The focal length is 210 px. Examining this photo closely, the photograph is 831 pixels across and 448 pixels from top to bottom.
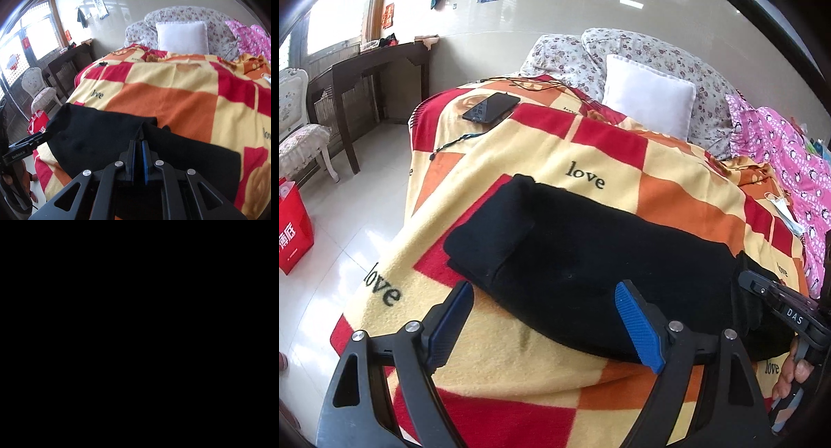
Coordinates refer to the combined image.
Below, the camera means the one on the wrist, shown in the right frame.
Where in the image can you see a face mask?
(784, 210)

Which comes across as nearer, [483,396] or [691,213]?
[483,396]

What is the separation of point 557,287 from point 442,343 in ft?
0.294

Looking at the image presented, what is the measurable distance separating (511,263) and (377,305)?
0.409 ft

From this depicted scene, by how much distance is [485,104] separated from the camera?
1.447 ft

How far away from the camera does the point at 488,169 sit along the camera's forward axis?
25.7cm

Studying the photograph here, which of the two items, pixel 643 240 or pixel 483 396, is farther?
pixel 643 240

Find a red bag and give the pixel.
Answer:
(293, 234)

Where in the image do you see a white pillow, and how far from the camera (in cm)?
(650, 94), 62.6 cm

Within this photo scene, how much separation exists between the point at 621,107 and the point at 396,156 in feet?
4.664

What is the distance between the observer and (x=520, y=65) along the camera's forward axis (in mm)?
1070

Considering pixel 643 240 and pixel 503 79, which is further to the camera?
pixel 503 79

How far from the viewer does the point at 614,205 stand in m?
0.254

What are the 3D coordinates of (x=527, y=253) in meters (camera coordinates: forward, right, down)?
(0.148, -0.012, 0.019)

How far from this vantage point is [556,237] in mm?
175

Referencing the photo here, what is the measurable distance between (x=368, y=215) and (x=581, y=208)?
3.683 feet

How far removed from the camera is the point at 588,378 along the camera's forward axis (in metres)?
0.115

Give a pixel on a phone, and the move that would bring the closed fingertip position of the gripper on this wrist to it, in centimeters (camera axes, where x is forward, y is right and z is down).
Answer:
(491, 108), offset (30.5, -12.3, -31.1)

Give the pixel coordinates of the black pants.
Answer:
(589, 269)

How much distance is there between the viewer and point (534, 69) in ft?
2.688

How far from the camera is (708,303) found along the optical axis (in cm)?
15.5

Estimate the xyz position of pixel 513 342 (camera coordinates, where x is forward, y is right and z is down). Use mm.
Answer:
(138, -22, 85)
